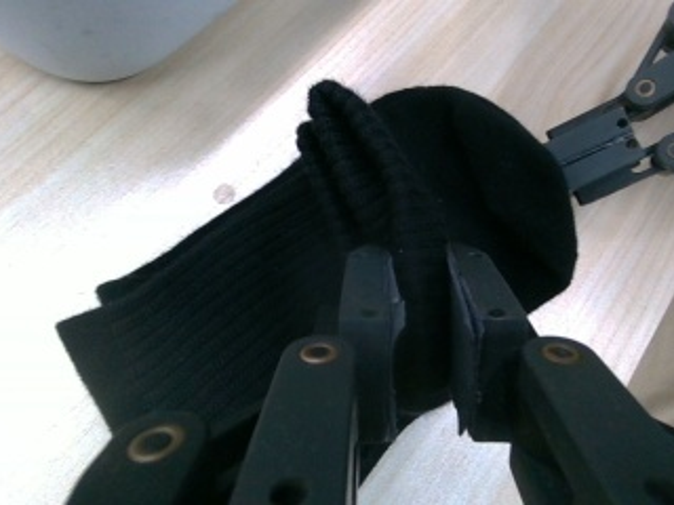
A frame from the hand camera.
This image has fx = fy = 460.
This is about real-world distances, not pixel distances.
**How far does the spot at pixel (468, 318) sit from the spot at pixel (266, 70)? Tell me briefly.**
0.11 m

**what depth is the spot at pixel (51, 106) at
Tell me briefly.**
Its depth is about 0.14 m.

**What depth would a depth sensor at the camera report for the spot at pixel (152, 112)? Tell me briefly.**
0.14 m or so.

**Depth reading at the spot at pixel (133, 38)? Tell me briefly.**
Roughly 0.12 m.

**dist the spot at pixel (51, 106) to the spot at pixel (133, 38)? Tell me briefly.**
Straight line: 0.03 m.

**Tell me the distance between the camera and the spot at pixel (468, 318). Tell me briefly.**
The camera is 0.08 m from the spot at pixel (468, 318).

